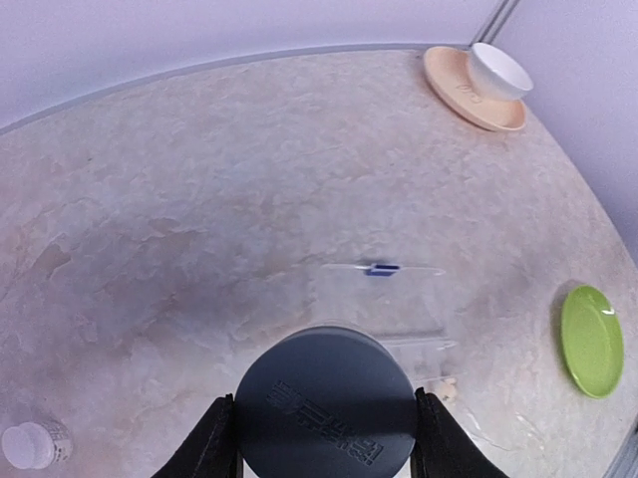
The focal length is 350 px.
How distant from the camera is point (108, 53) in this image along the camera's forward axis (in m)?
0.323

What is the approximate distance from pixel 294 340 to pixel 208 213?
240 mm

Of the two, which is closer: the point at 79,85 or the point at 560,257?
the point at 79,85

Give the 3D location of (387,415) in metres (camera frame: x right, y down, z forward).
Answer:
(0.017, 0.045, 0.082)

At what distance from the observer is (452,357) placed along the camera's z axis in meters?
0.301

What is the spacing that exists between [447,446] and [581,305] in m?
0.432

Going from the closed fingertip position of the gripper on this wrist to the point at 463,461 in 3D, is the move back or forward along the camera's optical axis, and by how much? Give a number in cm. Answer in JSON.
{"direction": "back", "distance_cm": 3.6}

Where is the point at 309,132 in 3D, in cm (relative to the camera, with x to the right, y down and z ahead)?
(-1.2, -11.9, 38.2)

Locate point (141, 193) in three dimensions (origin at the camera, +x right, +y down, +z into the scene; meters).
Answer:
(-0.167, -0.043, 0.299)

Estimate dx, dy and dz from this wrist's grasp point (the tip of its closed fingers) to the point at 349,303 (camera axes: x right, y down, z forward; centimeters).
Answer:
(2.4, 0.5, 20.8)

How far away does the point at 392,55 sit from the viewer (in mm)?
511

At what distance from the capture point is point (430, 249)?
35.0 centimetres

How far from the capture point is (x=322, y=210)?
339 mm

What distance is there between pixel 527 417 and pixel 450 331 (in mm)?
136

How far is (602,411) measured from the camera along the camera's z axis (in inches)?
12.23

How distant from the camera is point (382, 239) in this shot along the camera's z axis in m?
0.341

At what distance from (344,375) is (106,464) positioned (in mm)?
237

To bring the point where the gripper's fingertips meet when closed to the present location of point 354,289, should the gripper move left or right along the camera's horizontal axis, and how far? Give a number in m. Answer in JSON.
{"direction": "right", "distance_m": 0.029}

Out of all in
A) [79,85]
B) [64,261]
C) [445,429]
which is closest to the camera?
[445,429]

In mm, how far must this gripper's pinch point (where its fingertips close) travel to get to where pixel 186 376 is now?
187

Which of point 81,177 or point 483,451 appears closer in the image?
point 483,451

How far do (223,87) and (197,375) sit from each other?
12.60 inches

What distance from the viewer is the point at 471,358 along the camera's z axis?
30.5 cm

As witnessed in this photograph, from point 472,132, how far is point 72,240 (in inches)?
20.21

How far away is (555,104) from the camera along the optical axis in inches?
23.02

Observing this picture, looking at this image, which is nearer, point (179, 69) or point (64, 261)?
point (64, 261)

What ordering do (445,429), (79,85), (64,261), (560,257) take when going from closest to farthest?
(445,429)
(64,261)
(79,85)
(560,257)
